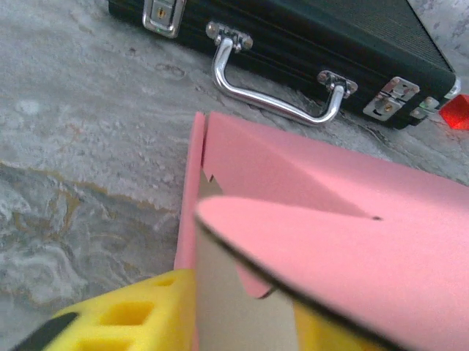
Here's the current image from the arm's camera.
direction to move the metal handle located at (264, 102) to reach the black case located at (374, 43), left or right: right
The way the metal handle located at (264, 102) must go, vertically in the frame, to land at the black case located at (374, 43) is up.
